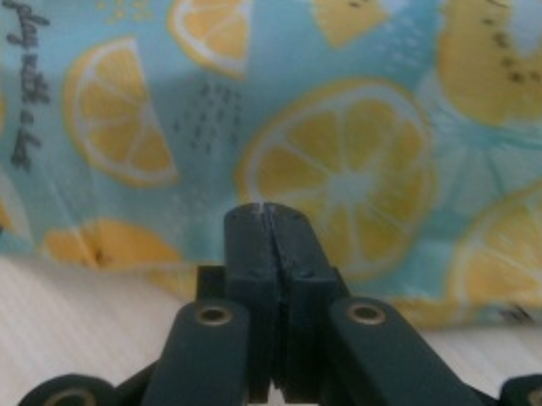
Say whether the point at (x=298, y=187) is located less than 100 millimetres from the camera that shot this. Answer: No
In this picture, how far from the camera is the point at (x=42, y=327), in millimeters? Number only. Answer: 125
How much is the distance from the point at (x=526, y=298) to the point at (x=13, y=379), in millimeters? Number only. Answer: 139
Determine the distance from the point at (x=42, y=327) to the point at (x=298, y=187). Report lengths in millimeters. Number only. Answer: 84
Depth to the point at (x=264, y=281), please. Report lengths in millimeters. Number only. Answer: 79
Is the point at (x=321, y=298) or is the point at (x=526, y=298) the farther one from the camera? Answer: point at (x=526, y=298)
How far off is the point at (x=13, y=379) from whoever took this picture, in millimeters? Number only. Answer: 116
I'm wondering how far the point at (x=126, y=356) is from the point at (x=264, y=281). Report lengths in millimeters. Number only. Answer: 66
